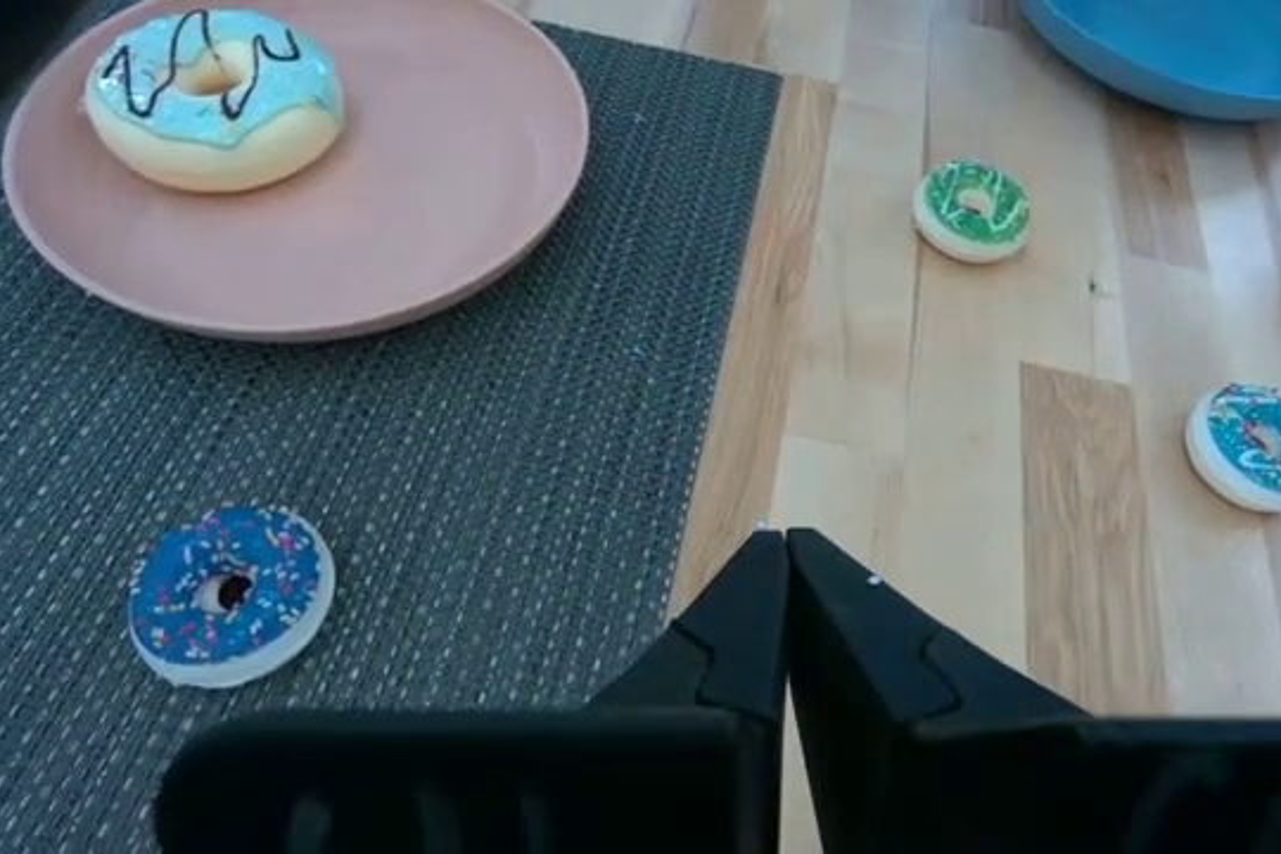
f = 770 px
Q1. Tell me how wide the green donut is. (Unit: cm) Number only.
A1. 4.7

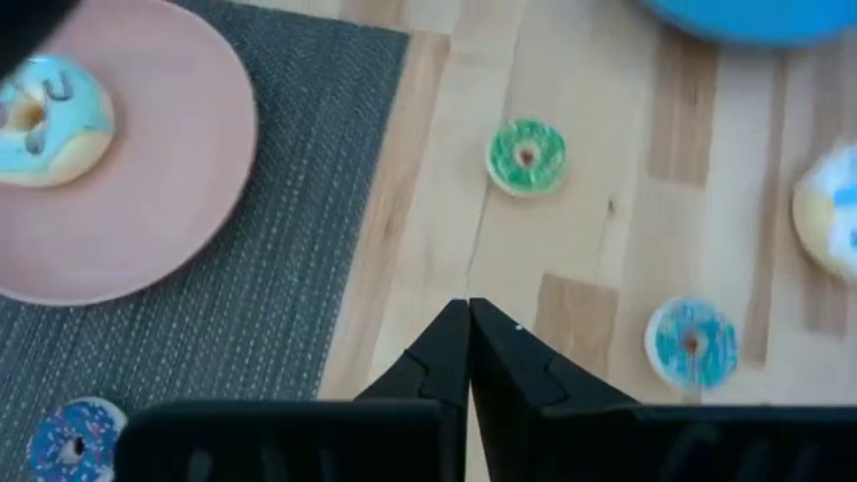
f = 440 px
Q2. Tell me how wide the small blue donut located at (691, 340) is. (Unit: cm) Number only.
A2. 4.7

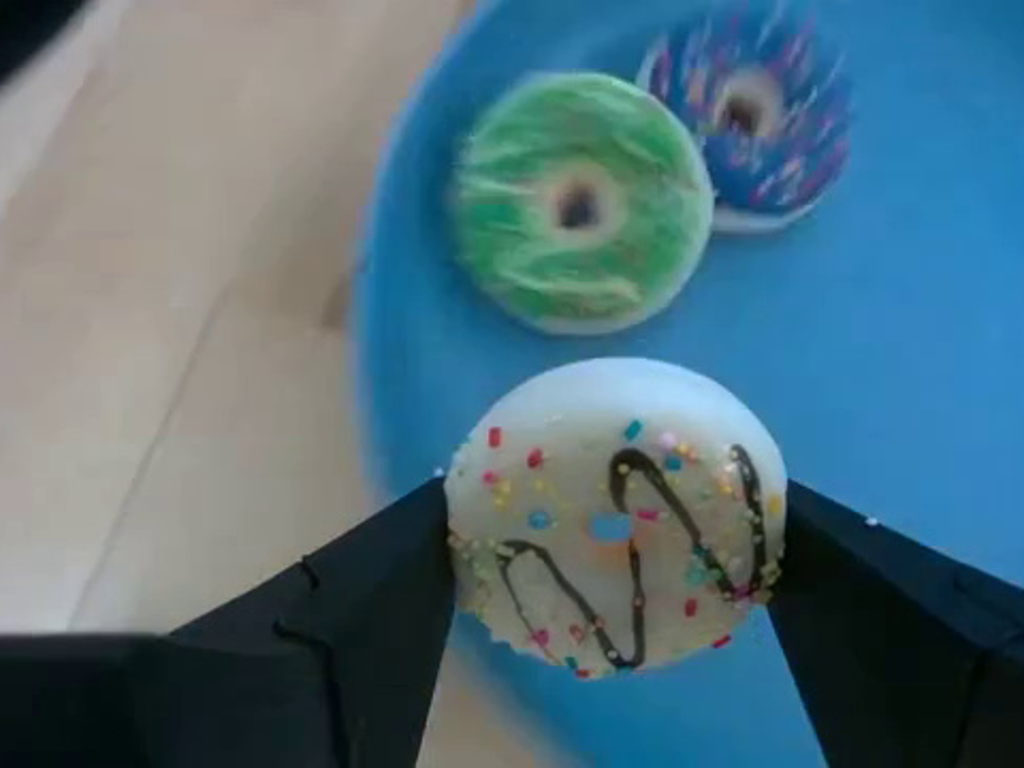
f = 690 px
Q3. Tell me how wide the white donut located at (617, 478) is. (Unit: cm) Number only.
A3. 4.4

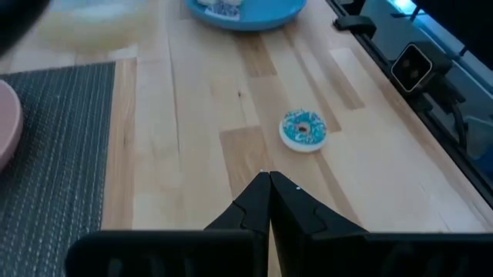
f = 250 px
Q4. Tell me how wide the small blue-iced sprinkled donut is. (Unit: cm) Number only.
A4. 4.7

